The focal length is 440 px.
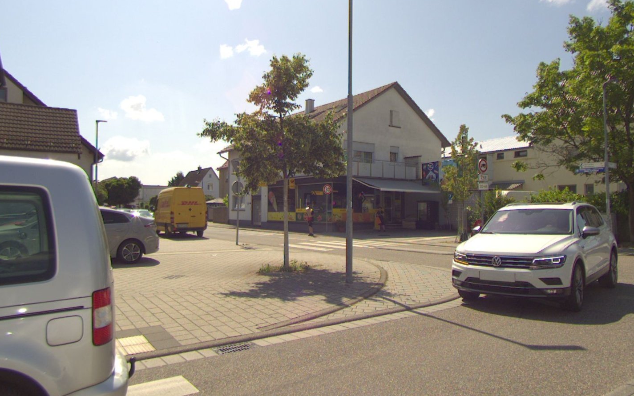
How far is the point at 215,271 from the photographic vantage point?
1001 cm

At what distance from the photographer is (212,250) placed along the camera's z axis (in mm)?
14481

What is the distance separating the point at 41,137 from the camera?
19365 millimetres

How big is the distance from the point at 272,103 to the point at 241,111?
922 mm

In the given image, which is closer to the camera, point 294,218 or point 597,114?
point 597,114

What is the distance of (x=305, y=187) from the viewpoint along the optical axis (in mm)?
38028

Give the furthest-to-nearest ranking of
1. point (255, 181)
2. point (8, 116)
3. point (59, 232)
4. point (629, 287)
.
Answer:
point (8, 116) → point (255, 181) → point (629, 287) → point (59, 232)

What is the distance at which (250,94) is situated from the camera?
1005 cm

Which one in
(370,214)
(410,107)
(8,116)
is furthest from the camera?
(410,107)

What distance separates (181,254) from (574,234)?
33.2 ft

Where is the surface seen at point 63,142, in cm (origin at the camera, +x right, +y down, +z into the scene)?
(-1180, -248, 1971)

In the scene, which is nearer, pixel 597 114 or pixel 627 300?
pixel 627 300

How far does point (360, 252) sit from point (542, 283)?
8891 mm

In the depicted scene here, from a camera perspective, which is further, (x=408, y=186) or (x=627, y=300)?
(x=408, y=186)

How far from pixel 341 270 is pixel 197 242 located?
10131 millimetres

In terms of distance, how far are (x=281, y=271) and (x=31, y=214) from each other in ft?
24.4

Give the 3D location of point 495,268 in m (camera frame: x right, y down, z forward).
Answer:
(2.78, 1.06, 7.05)

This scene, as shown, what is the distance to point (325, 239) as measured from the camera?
1977cm

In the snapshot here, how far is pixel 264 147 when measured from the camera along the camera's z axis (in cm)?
928

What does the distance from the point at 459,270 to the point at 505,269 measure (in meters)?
0.78

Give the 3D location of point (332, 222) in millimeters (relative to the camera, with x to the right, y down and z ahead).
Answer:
(969, 1533, 28913)

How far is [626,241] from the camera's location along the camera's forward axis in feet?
64.4

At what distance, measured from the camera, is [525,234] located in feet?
24.0
